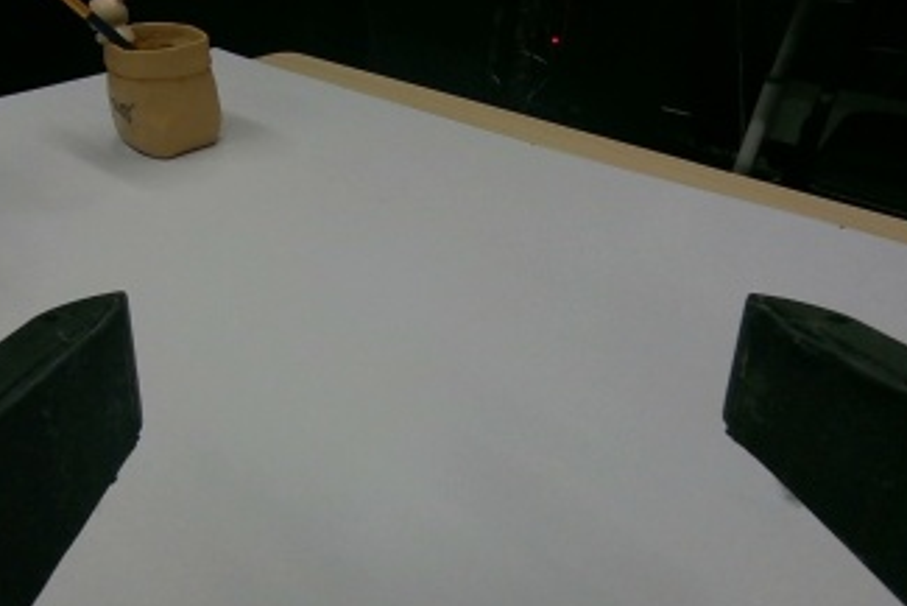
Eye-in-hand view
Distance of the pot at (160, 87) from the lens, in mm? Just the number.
405
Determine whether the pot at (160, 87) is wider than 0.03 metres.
yes
